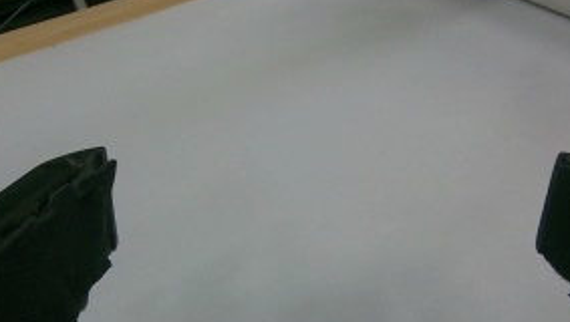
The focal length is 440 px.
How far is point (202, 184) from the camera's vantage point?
0.828 feet

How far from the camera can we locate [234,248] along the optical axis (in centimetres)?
22.1

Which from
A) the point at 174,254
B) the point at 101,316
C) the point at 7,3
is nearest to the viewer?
the point at 101,316

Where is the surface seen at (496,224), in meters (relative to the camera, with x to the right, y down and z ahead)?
(0.109, 0.033, 0.226)

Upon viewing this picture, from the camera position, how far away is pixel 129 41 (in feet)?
1.203

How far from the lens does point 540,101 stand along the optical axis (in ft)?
0.962

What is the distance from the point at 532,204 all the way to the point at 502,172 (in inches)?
1.00

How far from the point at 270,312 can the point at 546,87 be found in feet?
0.815

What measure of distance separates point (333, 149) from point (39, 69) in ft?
0.806

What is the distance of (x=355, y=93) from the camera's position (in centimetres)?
30.6

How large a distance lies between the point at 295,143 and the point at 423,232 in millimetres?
94

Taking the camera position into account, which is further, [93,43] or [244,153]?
[93,43]

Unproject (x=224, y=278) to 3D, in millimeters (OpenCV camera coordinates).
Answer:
(-29, 56, 210)

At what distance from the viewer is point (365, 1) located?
15.84 inches

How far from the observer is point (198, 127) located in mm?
286

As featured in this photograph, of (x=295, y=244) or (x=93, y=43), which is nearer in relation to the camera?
(x=295, y=244)

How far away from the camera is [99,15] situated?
0.439 meters

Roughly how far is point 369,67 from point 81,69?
0.224 meters

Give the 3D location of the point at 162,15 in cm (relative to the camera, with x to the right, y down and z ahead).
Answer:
(-11.3, -13.4, 39.7)

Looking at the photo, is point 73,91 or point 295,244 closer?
point 295,244

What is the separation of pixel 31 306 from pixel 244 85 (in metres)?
0.263

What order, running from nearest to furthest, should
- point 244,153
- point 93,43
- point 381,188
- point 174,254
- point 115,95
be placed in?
1. point 174,254
2. point 381,188
3. point 244,153
4. point 115,95
5. point 93,43

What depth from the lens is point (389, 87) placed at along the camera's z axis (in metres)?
0.310
